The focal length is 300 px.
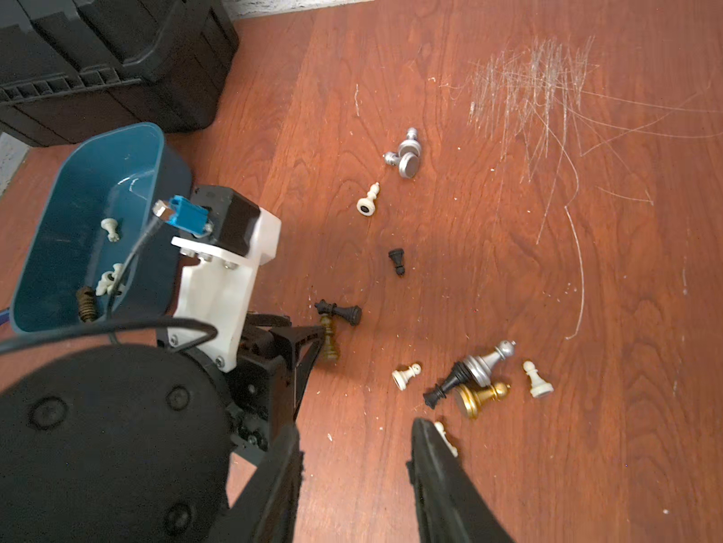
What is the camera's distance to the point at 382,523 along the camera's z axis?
23.7 cm

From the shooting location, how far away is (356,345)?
285mm

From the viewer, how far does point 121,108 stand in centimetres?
41.0

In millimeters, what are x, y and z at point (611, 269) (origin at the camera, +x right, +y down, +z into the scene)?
(210, -2, 256)

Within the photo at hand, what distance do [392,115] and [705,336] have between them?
34.0 cm

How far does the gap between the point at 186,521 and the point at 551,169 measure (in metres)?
0.35

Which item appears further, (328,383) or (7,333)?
(7,333)

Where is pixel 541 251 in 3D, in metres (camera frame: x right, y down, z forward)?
(0.161, -0.017, 0.274)

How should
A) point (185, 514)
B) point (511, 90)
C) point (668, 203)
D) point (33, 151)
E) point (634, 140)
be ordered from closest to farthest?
point (185, 514)
point (668, 203)
point (634, 140)
point (511, 90)
point (33, 151)

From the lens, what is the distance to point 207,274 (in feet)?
0.54

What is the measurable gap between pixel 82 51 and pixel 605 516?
640 millimetres

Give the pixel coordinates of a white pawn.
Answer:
(442,432)

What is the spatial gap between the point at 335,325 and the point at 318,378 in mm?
48

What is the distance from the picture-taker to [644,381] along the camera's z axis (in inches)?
8.93

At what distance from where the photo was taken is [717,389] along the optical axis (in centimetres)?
21.7

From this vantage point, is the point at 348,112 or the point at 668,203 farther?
the point at 348,112

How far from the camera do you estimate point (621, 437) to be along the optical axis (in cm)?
22.0

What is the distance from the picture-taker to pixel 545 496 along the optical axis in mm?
219
